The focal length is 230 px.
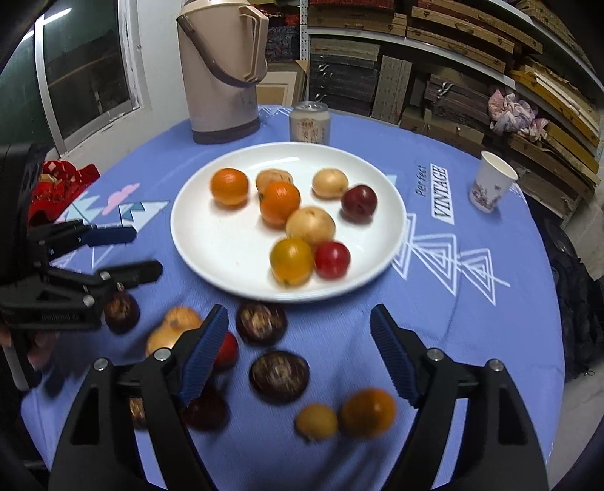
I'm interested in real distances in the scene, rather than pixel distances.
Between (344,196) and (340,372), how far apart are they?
174 mm

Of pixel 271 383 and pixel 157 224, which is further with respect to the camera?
pixel 157 224

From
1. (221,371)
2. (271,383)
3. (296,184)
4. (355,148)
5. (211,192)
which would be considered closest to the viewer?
(271,383)

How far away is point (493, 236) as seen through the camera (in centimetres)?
25.2

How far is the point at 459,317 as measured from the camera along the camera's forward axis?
0.591 ft

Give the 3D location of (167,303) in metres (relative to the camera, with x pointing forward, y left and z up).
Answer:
(0.194, 0.127, -0.054)

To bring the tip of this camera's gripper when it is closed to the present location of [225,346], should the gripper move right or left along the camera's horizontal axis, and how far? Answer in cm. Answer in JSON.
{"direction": "left", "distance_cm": 5.3}

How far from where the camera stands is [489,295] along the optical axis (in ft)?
0.632

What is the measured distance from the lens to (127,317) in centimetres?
16.4

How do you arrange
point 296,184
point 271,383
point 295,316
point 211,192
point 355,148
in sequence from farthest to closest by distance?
1. point 355,148
2. point 296,184
3. point 211,192
4. point 295,316
5. point 271,383

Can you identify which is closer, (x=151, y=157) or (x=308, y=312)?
(x=308, y=312)

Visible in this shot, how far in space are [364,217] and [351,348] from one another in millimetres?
135

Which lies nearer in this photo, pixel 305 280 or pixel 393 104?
pixel 305 280

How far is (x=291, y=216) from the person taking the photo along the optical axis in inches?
8.44

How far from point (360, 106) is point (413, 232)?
1.189 m

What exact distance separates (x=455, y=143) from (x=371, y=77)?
570 millimetres

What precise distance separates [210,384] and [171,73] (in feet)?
5.227

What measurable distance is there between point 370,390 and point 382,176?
0.791ft

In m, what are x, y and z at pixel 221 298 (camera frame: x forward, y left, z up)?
(0.200, 0.070, -0.045)

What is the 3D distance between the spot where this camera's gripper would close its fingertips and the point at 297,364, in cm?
4.8

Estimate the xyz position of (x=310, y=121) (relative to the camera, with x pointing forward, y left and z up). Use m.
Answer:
(0.301, -0.018, 0.185)

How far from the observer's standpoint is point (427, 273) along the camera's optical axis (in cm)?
21.7

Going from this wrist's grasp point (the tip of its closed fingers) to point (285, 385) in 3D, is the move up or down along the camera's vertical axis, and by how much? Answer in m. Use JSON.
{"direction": "down", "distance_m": 0.055}

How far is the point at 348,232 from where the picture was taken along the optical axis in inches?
9.65

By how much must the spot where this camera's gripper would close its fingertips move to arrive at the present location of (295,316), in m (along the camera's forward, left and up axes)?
(0.062, 0.004, -0.021)

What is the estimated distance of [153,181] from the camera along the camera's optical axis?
33.7 cm

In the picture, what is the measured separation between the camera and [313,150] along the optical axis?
32.1 cm
